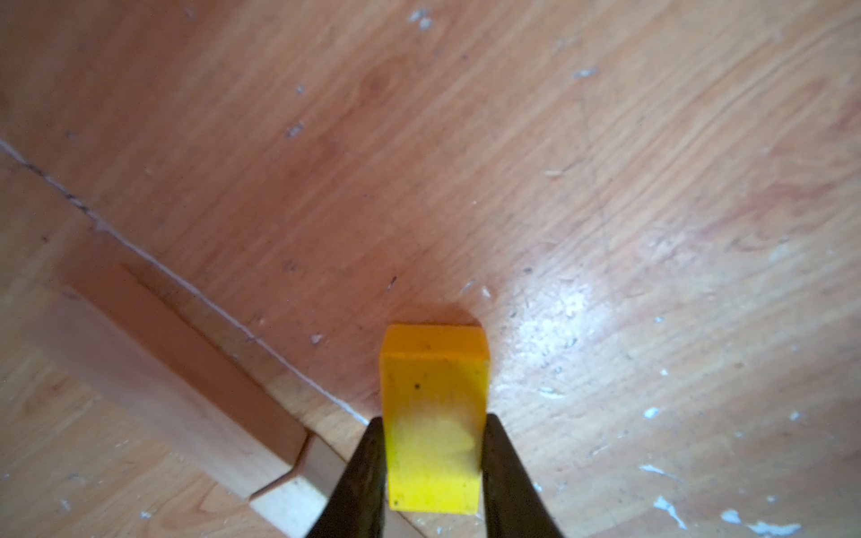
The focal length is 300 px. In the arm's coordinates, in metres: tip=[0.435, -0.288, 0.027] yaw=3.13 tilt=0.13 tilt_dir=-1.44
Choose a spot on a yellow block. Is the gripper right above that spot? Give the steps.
Yellow block: at (436, 420)
Where the gripper would land: (436, 430)
Offset right in the picture: about 0.000 m
Offset up in the picture: about 0.012 m
Picture right, in the arm's axes = (cos(yaw), sin(yaw)) = (cos(3.13), sin(3.13)) = (-1.000, 0.012)
Picture up, in the arm's axes = (-sin(yaw), cos(yaw)) = (-0.012, -1.000)
Move = offset right * picture right + offset up * picture up = 0.000 * (-1.000, 0.012) + 0.012 * (-0.012, -1.000) = (0.000, -0.012) m
New position = tip + move = (0.435, -0.288) + (0.000, -0.012) = (0.435, -0.300) m
Length of the move = sqrt(0.000^2 + (-0.012)^2) = 0.012 m
Lined up (within 0.02 m)? 0.012 < 0.02, so yes
